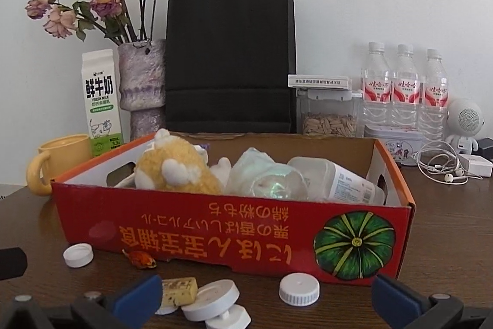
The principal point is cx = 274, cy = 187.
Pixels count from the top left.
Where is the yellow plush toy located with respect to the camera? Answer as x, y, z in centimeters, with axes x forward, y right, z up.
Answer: (23.4, -7.2, 2.6)
